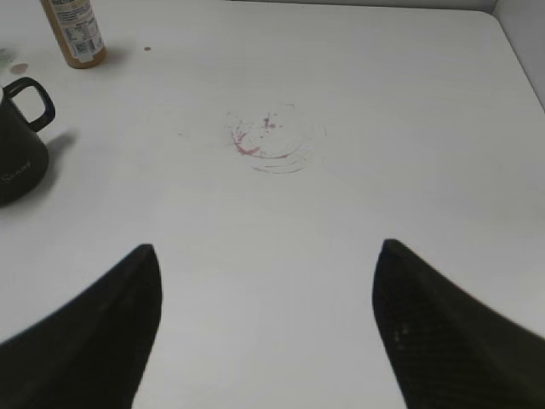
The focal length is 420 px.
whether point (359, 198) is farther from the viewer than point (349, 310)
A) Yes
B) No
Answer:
A
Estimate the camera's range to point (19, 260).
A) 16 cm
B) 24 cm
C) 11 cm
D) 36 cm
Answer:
D
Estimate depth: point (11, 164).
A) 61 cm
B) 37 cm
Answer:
B
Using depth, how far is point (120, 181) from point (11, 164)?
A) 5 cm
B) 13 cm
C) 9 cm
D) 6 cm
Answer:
C
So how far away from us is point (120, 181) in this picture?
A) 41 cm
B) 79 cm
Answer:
A
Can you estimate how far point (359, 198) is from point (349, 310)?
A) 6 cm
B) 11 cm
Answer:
B
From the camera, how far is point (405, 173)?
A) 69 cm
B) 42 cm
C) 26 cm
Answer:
B
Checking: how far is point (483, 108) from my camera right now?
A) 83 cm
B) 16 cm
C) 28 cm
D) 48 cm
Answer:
D
